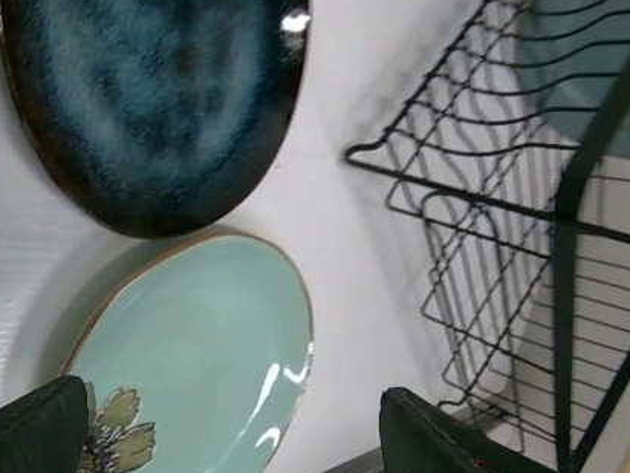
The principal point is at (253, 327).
Operator: hey, could you tell me where the painted flower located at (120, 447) is compared to the gripper's fingertips? i'd like x, y, z in mm, with the camera's axes being x right, y down, z forward.
Robot: [-68, 50, 185]
